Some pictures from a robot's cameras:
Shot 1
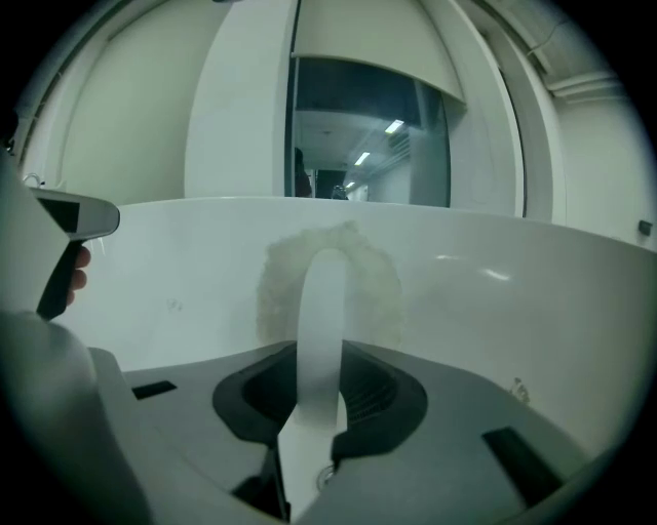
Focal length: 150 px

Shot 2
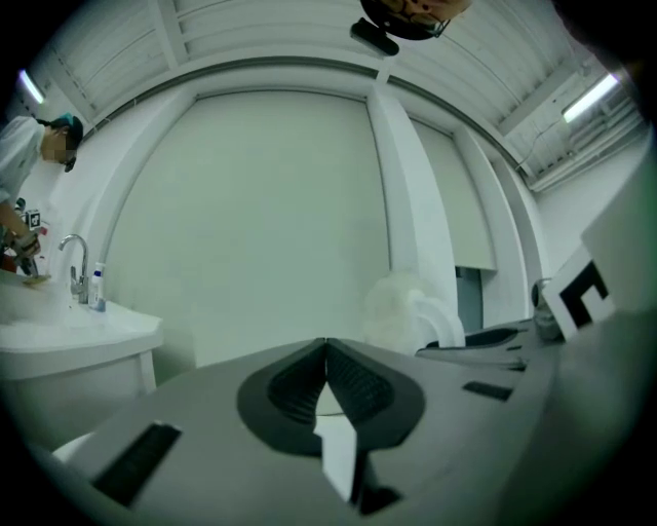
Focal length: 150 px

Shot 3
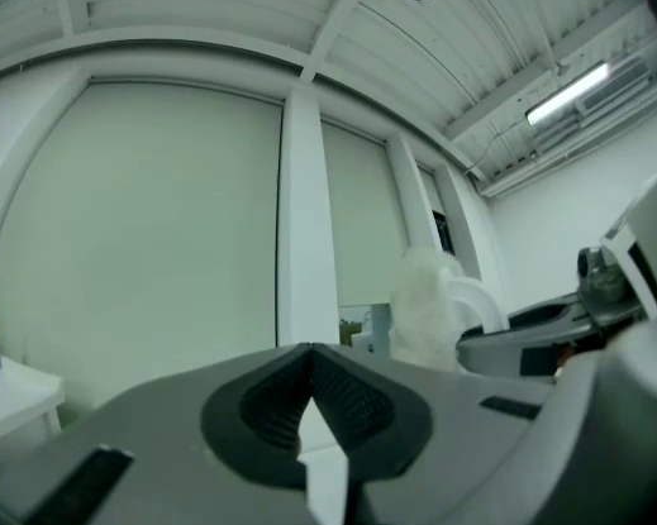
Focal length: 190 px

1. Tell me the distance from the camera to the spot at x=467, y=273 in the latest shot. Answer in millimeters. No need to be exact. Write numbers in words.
One thousand seven hundred thirty-two millimetres
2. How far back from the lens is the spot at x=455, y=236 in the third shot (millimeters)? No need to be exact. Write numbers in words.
One thousand eight hundred forty-nine millimetres
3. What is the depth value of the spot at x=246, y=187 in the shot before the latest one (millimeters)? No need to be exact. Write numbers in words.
Five hundred fifty-nine millimetres
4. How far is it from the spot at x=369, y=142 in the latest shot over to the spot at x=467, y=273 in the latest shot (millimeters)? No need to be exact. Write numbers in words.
One thousand six hundred fifteen millimetres
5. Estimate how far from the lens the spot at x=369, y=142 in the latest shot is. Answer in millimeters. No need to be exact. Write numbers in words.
One thousand five hundred twenty-six millimetres
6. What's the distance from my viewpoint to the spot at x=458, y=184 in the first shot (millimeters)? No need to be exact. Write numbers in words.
Five hundred ninety-five millimetres
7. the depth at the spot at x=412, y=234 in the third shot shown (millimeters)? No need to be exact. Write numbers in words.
One thousand three hundred seventy-four millimetres
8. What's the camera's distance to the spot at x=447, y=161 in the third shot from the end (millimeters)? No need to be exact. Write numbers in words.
Six hundred twenty-two millimetres
